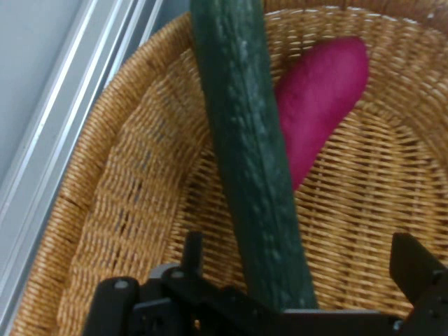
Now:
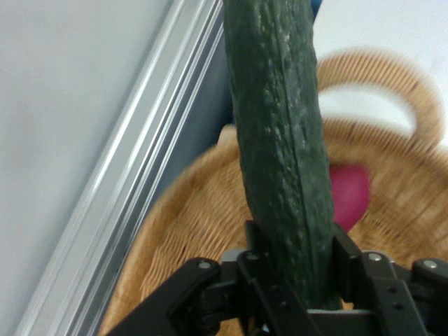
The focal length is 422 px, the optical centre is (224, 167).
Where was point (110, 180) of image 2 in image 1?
[61, 105]
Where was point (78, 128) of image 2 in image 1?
[16, 41]
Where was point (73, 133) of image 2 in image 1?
[10, 46]
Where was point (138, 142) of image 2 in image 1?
[92, 60]
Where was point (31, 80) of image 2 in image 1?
out of view
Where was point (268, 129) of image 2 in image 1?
moved
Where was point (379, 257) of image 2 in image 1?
on the gripper
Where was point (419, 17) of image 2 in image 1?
out of view
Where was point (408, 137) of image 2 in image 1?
out of view
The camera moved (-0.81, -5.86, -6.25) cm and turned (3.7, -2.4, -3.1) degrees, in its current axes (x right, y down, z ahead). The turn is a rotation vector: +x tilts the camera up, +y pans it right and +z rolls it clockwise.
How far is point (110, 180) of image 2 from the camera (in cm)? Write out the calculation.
Same point in image 1: (61, 105)
Lens distortion: small
Without the rotation = (61, 105) rotated by (-3.7, 2.4, 3.1) degrees = (85, 125)
Parallax in y = 125 - 180 = -55 px
Pixels from centre = 125 - 167 = -42 px
Depth = (focal length · move down - pixels from centre · move ahead) / parallax = (422 · (-5.86) - (-42) · (-6.25)) / (-55) = (-2472.92 - 262.5) / (-55) = -2735.42 / (-55) = 49.7 cm
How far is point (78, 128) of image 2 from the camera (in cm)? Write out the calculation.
Same point in image 1: (16, 41)
Lens distortion: small
Without the rotation = (16, 41) rotated by (-3.7, 2.4, 3.1) degrees = (47, 62)
Parallax in y = 62 - 128 = -66 px
Pixels from centre = 62 - 167 = -105 px
Depth = (focal length · move down - pixels from centre · move ahead) / parallax = (422 · (-5.86) - (-105) · (-6.25)) / (-66) = (-2472.92 - 656.25) / (-66) = -3129.17 / (-66) = 47.4 cm
